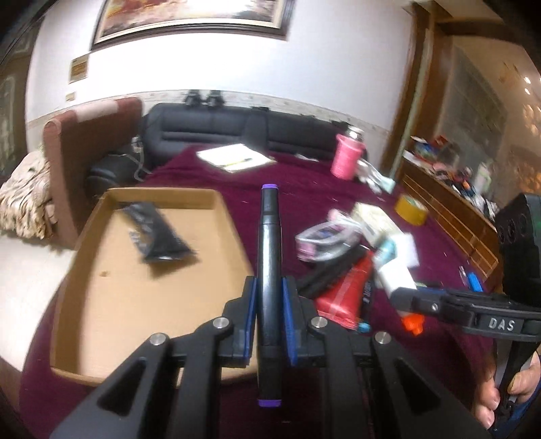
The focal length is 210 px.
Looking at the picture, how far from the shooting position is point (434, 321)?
233 mm

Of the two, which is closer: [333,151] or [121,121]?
[121,121]

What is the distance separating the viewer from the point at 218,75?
4.348 feet

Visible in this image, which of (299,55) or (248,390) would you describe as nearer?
(248,390)

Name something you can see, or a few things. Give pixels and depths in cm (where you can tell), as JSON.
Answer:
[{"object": "black packet", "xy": [155, 236], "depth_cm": 21.5}, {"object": "pink cup", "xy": [346, 160], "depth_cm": 62.7}, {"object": "notepad", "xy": [236, 159], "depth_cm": 60.0}, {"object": "cardboard tray", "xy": [85, 303]}]

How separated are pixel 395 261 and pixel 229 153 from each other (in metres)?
0.590

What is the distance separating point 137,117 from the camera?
1.294 meters

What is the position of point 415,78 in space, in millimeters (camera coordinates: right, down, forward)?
(1290, -1319, 1129)

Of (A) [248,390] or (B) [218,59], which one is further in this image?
(B) [218,59]

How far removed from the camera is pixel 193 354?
0.057 m

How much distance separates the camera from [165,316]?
0.597ft

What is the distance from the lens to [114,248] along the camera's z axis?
0.230 meters

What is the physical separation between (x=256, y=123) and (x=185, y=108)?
0.574m

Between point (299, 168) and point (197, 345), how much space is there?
2.139 ft

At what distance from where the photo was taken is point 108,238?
240 mm

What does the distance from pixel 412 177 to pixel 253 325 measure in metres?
1.616

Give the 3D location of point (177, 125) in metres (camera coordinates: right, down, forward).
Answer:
(-0.681, -0.751, 1.292)

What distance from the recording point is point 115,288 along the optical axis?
18.4cm
